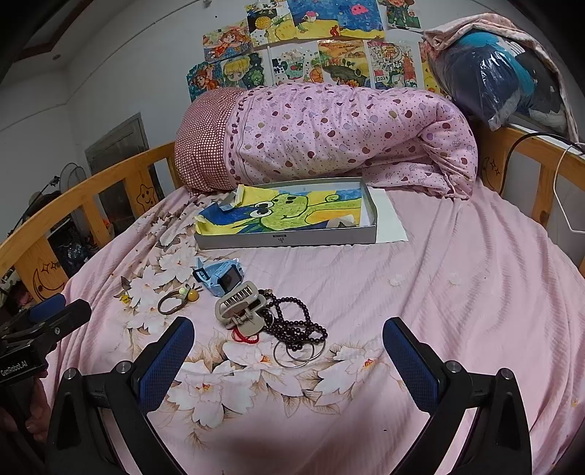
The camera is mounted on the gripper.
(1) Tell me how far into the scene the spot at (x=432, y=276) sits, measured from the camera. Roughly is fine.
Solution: Estimated at 26 cm.
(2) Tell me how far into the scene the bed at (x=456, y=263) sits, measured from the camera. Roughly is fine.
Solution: Estimated at 26 cm.
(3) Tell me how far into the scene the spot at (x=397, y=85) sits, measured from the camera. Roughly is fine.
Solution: Estimated at 86 cm.
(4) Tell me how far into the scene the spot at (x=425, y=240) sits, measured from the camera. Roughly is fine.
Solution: Estimated at 33 cm.
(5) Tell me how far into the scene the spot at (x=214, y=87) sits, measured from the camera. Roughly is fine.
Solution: Estimated at 101 cm.
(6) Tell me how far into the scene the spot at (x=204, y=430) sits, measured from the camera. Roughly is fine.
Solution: Estimated at 15 cm.
